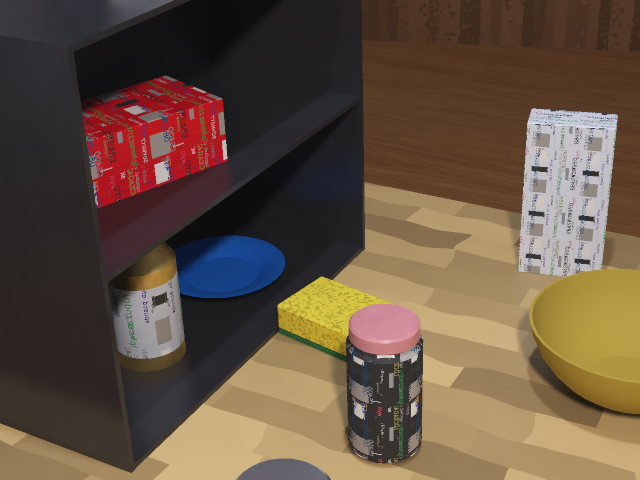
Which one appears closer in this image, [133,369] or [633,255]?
[133,369]

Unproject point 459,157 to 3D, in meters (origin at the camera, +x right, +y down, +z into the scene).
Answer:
(0.403, -0.238, 3.049)

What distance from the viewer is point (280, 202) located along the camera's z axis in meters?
1.27

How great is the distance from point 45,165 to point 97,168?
4.77 inches

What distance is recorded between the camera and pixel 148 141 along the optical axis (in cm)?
93.8

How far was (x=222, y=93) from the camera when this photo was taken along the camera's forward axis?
46.23 inches

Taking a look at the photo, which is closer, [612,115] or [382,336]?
[382,336]

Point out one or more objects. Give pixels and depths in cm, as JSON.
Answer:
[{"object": "jar", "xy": [384, 383], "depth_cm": 86.0}, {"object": "box", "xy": [566, 191], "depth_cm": 112.6}]

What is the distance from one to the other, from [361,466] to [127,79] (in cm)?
47.6

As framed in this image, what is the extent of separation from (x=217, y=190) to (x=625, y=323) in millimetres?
425

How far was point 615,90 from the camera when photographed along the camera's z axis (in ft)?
11.44

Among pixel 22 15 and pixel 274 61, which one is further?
pixel 274 61

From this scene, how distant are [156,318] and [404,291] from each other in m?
0.29

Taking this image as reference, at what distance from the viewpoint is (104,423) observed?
0.90m

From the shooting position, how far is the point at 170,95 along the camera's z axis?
988 mm

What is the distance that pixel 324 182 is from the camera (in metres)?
1.23

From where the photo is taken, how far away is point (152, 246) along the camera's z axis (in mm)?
867

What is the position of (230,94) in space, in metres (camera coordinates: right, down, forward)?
(-0.099, -0.161, 1.171)
